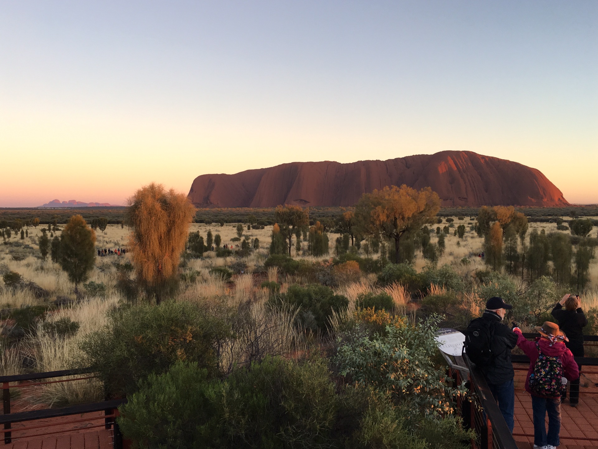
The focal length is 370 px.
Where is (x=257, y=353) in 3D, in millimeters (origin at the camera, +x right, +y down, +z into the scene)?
(-487, 1497, 4246)

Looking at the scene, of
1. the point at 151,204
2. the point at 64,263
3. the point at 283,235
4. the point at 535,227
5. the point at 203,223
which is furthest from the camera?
the point at 203,223

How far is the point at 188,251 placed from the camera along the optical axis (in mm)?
21984

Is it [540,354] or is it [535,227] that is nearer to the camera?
[540,354]

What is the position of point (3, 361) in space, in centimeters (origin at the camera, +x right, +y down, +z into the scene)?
(-430, 199, 531)

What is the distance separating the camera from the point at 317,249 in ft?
72.6

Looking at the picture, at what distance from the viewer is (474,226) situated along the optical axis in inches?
1590

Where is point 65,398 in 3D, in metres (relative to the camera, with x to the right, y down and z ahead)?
(-3.02, 2.25, 4.71)

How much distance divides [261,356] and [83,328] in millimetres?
4327

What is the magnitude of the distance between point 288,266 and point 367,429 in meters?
12.7

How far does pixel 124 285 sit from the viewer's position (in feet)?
28.1

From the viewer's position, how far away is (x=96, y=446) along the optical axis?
3.44 metres

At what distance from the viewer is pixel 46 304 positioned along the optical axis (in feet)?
32.2

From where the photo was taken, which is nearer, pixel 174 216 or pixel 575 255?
pixel 174 216

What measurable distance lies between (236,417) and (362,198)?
1470 centimetres

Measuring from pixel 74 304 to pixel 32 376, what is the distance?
7.15 metres

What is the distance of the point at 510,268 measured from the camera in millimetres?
15078

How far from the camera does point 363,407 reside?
8.41 ft

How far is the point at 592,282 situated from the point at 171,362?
51.3ft

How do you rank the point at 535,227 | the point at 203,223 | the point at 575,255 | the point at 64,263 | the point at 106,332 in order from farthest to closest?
the point at 203,223, the point at 535,227, the point at 575,255, the point at 64,263, the point at 106,332

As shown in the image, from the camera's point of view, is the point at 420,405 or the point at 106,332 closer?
the point at 420,405

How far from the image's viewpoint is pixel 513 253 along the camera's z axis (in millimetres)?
15383

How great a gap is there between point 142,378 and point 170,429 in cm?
95
